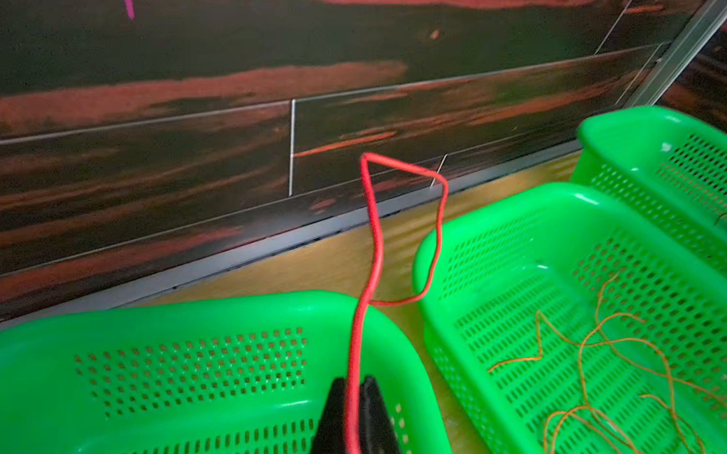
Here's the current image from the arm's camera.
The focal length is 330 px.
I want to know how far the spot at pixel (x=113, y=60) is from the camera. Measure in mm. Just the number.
176
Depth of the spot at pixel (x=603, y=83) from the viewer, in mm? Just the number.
518
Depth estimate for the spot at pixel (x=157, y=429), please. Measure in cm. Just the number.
23.6
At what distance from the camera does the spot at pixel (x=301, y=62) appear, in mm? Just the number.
236
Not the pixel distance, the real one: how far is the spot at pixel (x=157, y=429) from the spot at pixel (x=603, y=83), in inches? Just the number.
27.2
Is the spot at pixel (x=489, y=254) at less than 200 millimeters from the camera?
no
